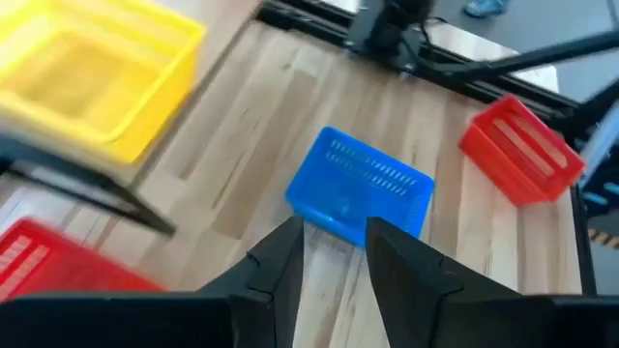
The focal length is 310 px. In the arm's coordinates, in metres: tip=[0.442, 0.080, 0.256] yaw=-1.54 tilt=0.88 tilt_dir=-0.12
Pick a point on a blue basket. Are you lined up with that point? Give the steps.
Blue basket: at (353, 185)
Going straight down, the gripper lands at: (280, 315)
Offset right in the image ≈ 0.092 m
Offset up in the image ≈ 0.165 m
Image right, in the arm's axes = (cos(yaw), sin(yaw)) = (cos(-1.54), sin(-1.54)) = (0.031, -1.000)
Image up, in the arm's axes = (-sin(yaw), cos(yaw)) = (1.000, 0.031)
Move = offset right × image right + offset up × image up = 0.092 × (0.031, -1.000) + 0.165 × (1.000, 0.031) = (0.168, -0.087) m
Goal = tip + move = (0.442, 0.080) + (0.168, -0.087) = (0.610, -0.007) m
Distance to move = √(0.168² + (-0.087)²) = 0.189 m
Lined up (within 0.02 m)? 0.189 ≥ 0.02, so no
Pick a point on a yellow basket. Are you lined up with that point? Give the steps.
Yellow basket: at (100, 54)
Going straight down, the gripper lands at: (280, 315)
Offset right in the image ≈ -0.179 m
Offset up in the image ≈ 0.191 m
Image right, in the arm's axes = (cos(yaw), sin(yaw)) = (cos(-1.54), sin(-1.54)) = (0.031, -1.000)
Image up, in the arm's axes = (-sin(yaw), cos(yaw)) = (1.000, 0.031)
Move = offset right × image right + offset up × image up = -0.179 × (0.031, -1.000) + 0.191 × (1.000, 0.031) = (0.185, 0.185) m
Goal = tip + move = (0.442, 0.080) + (0.185, 0.185) = (0.627, 0.265) m
Distance to move = √(0.185² + 0.185²) = 0.262 m
Lined up (within 0.02 m)? 0.262 ≥ 0.02, so no
